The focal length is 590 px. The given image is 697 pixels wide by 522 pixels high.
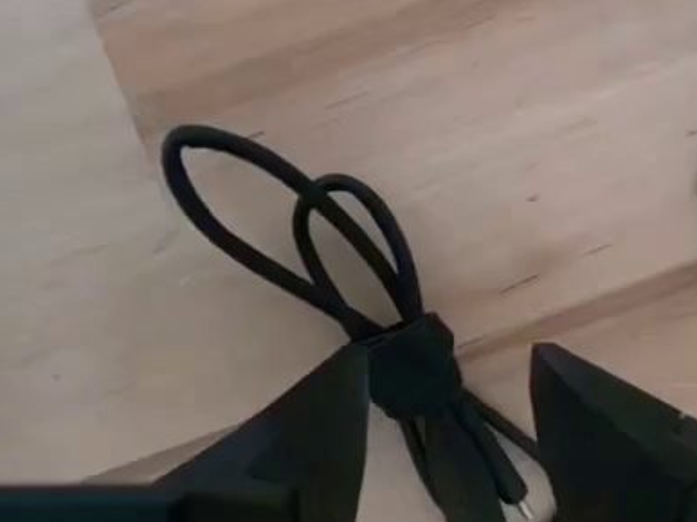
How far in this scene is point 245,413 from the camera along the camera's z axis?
130 mm

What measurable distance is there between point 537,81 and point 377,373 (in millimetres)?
73

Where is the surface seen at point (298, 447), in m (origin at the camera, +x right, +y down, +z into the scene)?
(-0.006, 0.021, 0.067)

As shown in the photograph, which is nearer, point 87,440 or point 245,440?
point 245,440

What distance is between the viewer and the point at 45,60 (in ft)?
0.383

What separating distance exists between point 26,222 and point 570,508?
0.113 m

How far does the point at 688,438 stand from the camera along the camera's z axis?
0.065m

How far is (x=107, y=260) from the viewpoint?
123 millimetres

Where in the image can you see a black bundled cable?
(409, 360)

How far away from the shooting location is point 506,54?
0.410ft

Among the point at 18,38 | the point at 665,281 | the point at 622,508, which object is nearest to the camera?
the point at 622,508

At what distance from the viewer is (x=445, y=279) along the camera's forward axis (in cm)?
13.1

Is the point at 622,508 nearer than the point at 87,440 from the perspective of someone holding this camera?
Yes

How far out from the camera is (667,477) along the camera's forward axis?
0.194 feet

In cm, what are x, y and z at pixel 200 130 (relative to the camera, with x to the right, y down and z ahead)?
(-2.4, -2.2, 10.0)

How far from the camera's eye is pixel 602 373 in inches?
3.46

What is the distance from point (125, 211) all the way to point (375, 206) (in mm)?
51

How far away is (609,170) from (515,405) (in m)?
0.060
